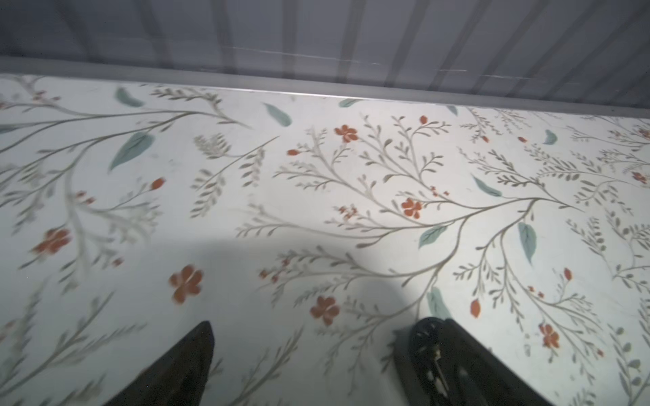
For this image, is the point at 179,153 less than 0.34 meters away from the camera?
Yes.

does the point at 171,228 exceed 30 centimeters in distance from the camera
No.

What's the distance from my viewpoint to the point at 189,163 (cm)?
15.1 centimeters.

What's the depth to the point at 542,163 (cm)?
21.3 centimeters.

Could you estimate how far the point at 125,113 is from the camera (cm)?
16.1 centimeters.

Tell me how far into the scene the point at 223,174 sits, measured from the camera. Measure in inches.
6.0 inches.

